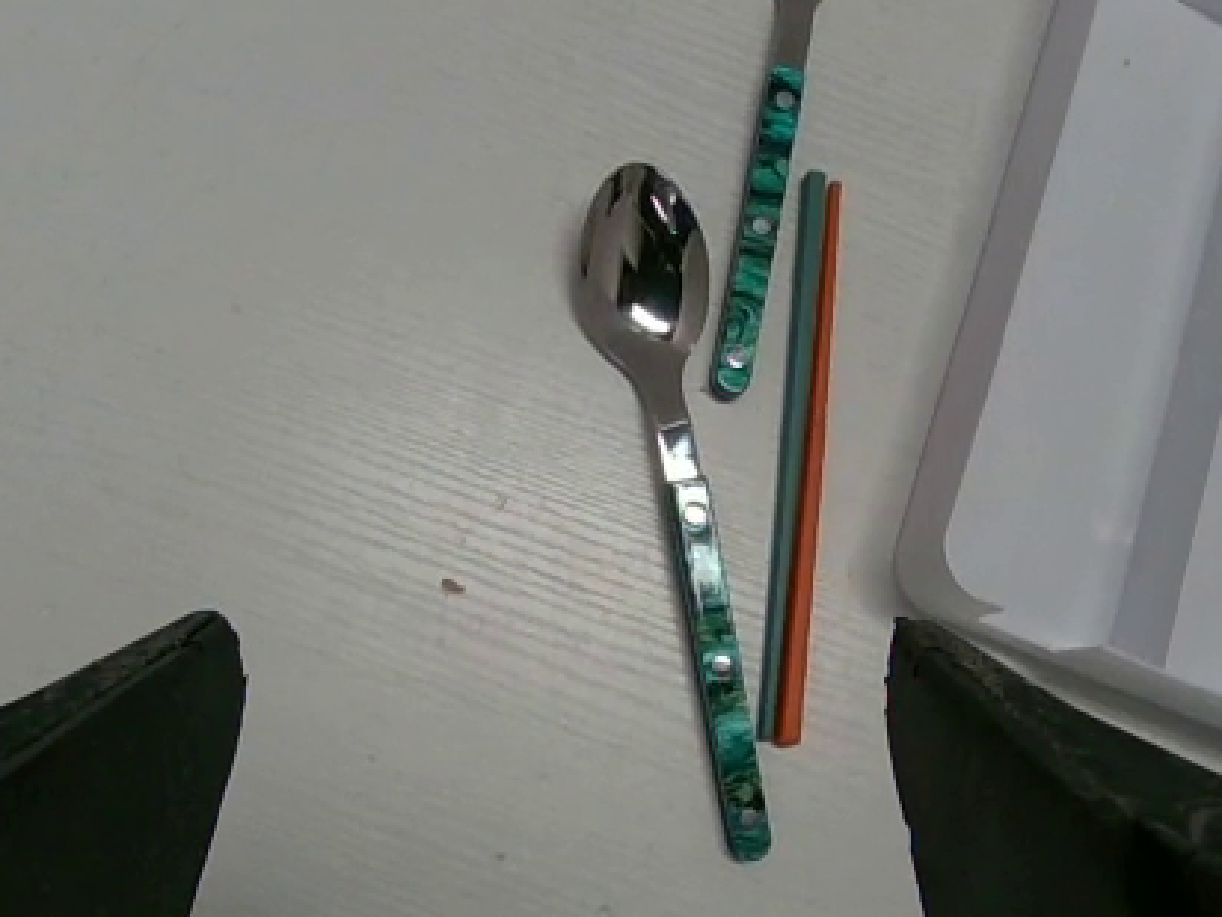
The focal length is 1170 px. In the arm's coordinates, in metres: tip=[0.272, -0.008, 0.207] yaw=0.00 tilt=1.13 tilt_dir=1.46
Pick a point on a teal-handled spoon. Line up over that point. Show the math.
Teal-handled spoon: at (677, 500)
Spot straight below the gripper: (435, 720)
Gap right in the image ≈ 0.071 m
Gap up in the image ≈ 0.067 m
Image right, in the arm's axes = (cos(yaw), sin(yaw)) = (cos(0.00), sin(0.00)) = (1.000, 0.000)
Image up, in the arm's axes = (-sin(yaw), cos(yaw)) = (0.000, 1.000)
Move = gap right × image right + gap up × image up = 0.071 × (1.000, 0.000) + 0.067 × (0.000, 1.000) = (0.071, 0.067) m
Goal = tip + move = (0.272, -0.008) + (0.071, 0.067) = (0.343, 0.059) m
Length of the move = √(0.071² + 0.067²) = 0.098 m
Lined up before moving (within 0.02 m)? 0.098 ≥ 0.02, so no
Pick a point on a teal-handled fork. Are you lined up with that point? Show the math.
Teal-handled fork: at (784, 87)
Spot straight below the gripper: (435, 720)
Gap right in the image ≈ 0.109 m
Gap up in the image ≈ 0.211 m
Image right, in the arm's axes = (cos(yaw), sin(yaw)) = (cos(0.00), sin(0.00)) = (1.000, 0.000)
Image up, in the arm's axes = (-sin(yaw), cos(yaw)) = (0.000, 1.000)
Move = gap right × image right + gap up × image up = 0.109 × (1.000, 0.000) + 0.211 × (0.000, 1.000) = (0.109, 0.211) m
Goal = tip + move = (0.272, -0.008) + (0.109, 0.211) = (0.381, 0.203) m
Length of the move = √(0.109² + 0.211²) = 0.237 m
Lined up (within 0.02 m)? 0.237 ≥ 0.02, so no
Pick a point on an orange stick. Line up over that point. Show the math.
Orange stick: at (814, 467)
Spot straight below the gripper: (435, 720)
Gap right in the image ≈ 0.116 m
Gap up in the image ≈ 0.080 m
Image right, in the arm's axes = (cos(yaw), sin(yaw)) = (cos(0.00), sin(0.00)) = (1.000, 0.000)
Image up, in the arm's axes = (-sin(yaw), cos(yaw)) = (0.000, 1.000)
Move = gap right × image right + gap up × image up = 0.116 × (1.000, 0.000) + 0.080 × (0.000, 1.000) = (0.116, 0.080) m
Goal = tip + move = (0.272, -0.008) + (0.116, 0.080) = (0.388, 0.072) m
Length of the move = √(0.116² + 0.080²) = 0.141 m
Lined up before moving (within 0.02 m)? 0.141 ≥ 0.02, so no
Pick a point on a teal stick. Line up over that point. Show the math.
Teal stick: at (796, 384)
Spot straight below the gripper: (435, 720)
Gap right in the image ≈ 0.112 m
Gap up in the image ≈ 0.108 m
Image right, in the arm's axes = (cos(yaw), sin(yaw)) = (cos(0.00), sin(0.00)) = (1.000, 0.000)
Image up, in the arm's axes = (-sin(yaw), cos(yaw)) = (0.000, 1.000)
Move = gap right × image right + gap up × image up = 0.112 × (1.000, 0.000) + 0.108 × (0.000, 1.000) = (0.112, 0.108) m
Goal = tip + move = (0.272, -0.008) + (0.112, 0.108) = (0.384, 0.100) m
Length of the move = √(0.112² + 0.108²) = 0.156 m
Lined up before moving (within 0.02 m)? 0.156 ≥ 0.02, so no
